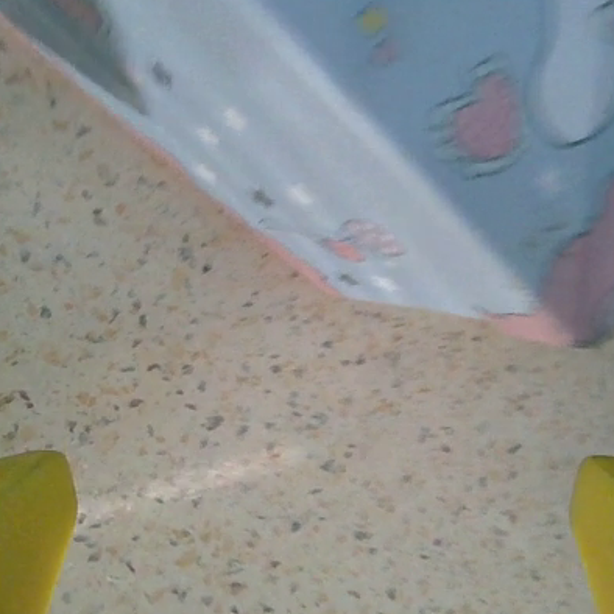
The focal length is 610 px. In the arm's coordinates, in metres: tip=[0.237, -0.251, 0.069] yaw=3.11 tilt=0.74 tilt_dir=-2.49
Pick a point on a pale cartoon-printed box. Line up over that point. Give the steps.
Pale cartoon-printed box: at (440, 88)
Going straight down, the gripper lands at: (174, 401)
Offset right in the picture ≈ 0.009 m
Offset up in the picture ≈ 0.058 m
Picture right, in the arm's axes = (cos(yaw), sin(yaw)) = (cos(3.11), sin(3.11)) = (-1.000, 0.032)
Picture up, in the arm's axes = (-sin(yaw), cos(yaw)) = (-0.032, -1.000)
Move = offset right × picture right + offset up × picture up = 0.009 × (-1.000, 0.032) + 0.058 × (-0.032, -1.000) = (-0.011, -0.058) m
Goal = tip + move = (0.237, -0.251) + (-0.011, -0.058) = (0.226, -0.309) m
Distance to move = √((-0.011)² + (-0.058)²) = 0.059 m
Lined up already (within 0.02 m)? 0.059 ≥ 0.02, so no
